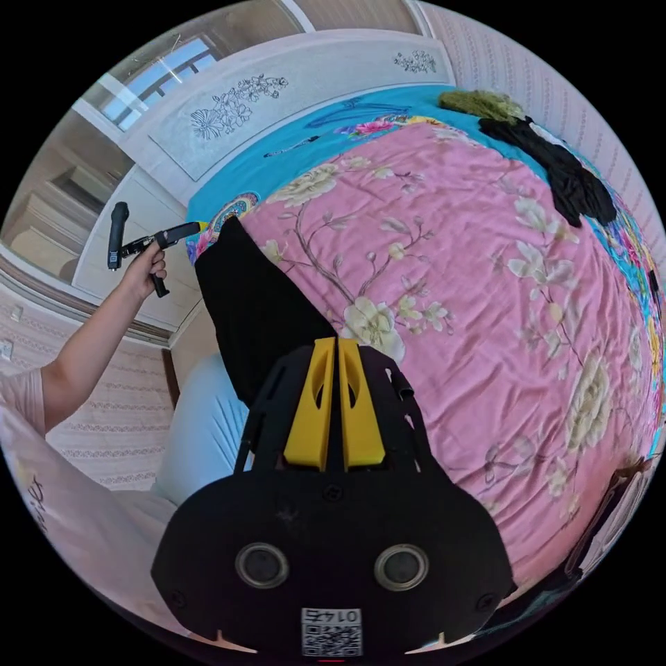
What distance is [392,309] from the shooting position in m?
0.259

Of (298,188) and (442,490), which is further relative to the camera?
(298,188)

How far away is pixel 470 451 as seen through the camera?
0.635ft

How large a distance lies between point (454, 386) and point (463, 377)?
1.8 cm

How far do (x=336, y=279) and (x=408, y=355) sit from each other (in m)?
0.155

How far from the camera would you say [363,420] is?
71 mm

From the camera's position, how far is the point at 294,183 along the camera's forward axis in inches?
15.98

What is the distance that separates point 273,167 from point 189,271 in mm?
946

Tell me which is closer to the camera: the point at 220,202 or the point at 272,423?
the point at 272,423

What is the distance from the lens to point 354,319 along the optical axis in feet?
0.894

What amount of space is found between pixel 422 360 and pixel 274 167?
27.94 inches

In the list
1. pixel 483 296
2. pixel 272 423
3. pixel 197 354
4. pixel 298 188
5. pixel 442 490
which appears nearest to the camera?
pixel 442 490

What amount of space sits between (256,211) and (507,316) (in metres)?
0.562

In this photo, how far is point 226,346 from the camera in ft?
1.072

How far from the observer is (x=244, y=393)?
299 mm

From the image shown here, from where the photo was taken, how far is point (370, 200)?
320 millimetres

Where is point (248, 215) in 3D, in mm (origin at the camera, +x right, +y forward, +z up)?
(-215, 412, 315)

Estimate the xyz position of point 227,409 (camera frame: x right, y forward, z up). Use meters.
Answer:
(-0.215, 0.351, -0.144)

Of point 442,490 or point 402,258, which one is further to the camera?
point 402,258

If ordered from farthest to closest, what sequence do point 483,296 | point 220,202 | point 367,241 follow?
point 220,202 > point 367,241 > point 483,296

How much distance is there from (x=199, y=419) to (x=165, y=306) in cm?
125.0

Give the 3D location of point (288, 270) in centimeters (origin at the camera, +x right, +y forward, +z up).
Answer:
(-7.8, 32.4, 11.9)

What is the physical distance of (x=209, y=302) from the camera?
361 millimetres
